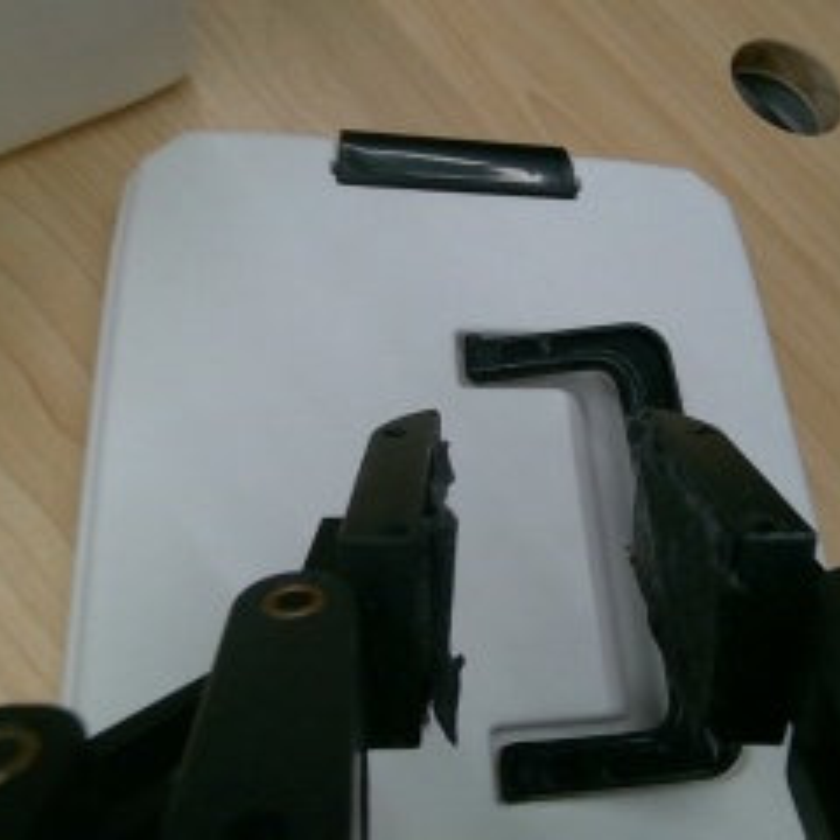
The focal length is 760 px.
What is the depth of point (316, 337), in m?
0.187
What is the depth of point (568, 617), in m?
0.175
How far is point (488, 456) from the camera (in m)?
0.185
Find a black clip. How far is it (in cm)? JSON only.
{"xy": [456, 162], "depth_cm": 21.5}
